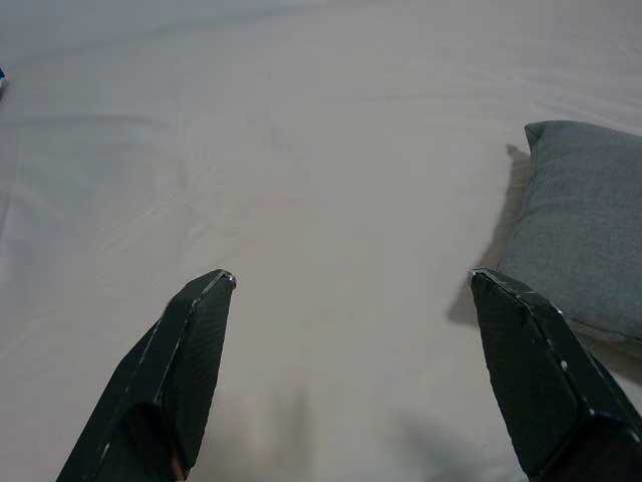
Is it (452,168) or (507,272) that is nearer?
(507,272)

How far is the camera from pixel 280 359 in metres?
0.357

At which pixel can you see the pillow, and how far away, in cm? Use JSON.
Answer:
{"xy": [591, 216], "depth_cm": 33.7}

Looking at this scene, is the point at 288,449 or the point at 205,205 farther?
the point at 205,205

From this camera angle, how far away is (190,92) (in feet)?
2.061

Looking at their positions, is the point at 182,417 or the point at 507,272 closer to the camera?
the point at 182,417

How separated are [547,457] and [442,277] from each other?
331 millimetres

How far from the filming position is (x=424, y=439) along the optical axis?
31.3cm

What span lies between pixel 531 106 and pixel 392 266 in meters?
0.348

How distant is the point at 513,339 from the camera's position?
0.086 m

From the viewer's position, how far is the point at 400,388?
33.5 centimetres

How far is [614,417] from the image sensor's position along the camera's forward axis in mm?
62

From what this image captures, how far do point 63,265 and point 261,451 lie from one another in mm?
307

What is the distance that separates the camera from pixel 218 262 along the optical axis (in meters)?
0.430

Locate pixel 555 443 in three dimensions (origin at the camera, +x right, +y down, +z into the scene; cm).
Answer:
(4.1, 3.6, 7.1)

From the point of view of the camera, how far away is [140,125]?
58.3 centimetres

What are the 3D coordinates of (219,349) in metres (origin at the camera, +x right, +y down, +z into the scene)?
(-0.025, 0.027, 0.098)

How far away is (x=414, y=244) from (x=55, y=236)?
0.414m
